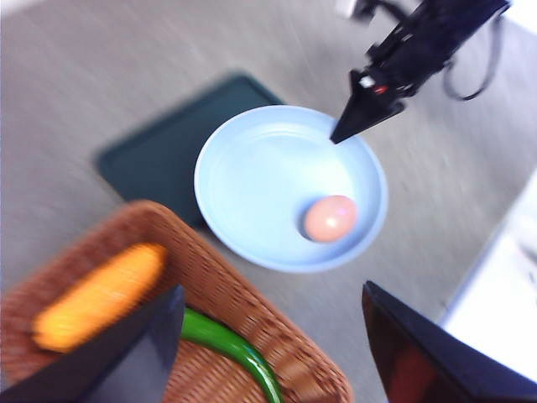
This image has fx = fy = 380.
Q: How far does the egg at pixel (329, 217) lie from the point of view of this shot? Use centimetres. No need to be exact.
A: 43 centimetres
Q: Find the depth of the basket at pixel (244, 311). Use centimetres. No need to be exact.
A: 38 centimetres
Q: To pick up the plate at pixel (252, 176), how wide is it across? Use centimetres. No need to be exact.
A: 22 centimetres
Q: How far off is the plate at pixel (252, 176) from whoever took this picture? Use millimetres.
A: 463 millimetres
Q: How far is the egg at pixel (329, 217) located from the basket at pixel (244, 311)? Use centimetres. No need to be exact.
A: 14 centimetres
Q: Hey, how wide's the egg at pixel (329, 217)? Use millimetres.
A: 63 millimetres
